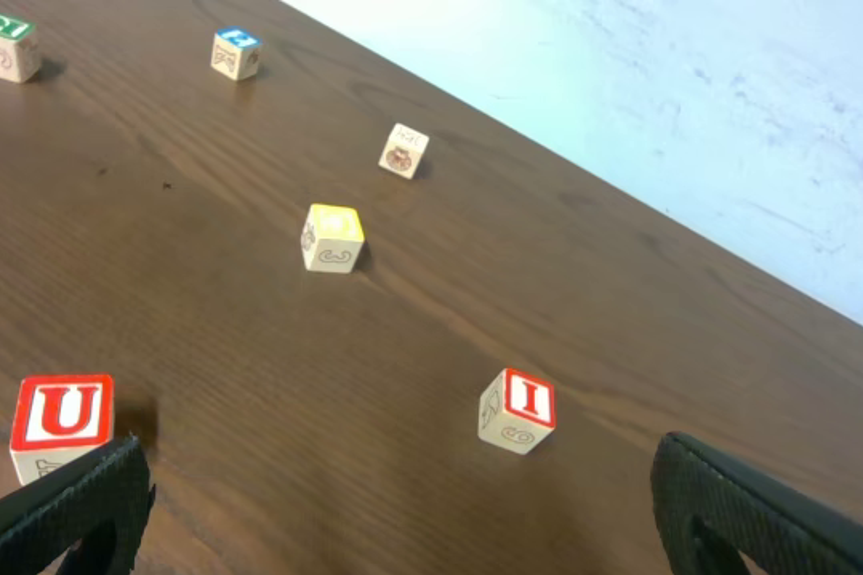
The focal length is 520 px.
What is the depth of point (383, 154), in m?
0.43
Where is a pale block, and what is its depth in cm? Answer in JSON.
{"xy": [405, 143], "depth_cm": 42.1}
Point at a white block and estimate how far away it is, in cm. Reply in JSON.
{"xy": [0, 34], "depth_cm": 32.8}
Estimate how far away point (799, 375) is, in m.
0.45
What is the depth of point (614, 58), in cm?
53.1
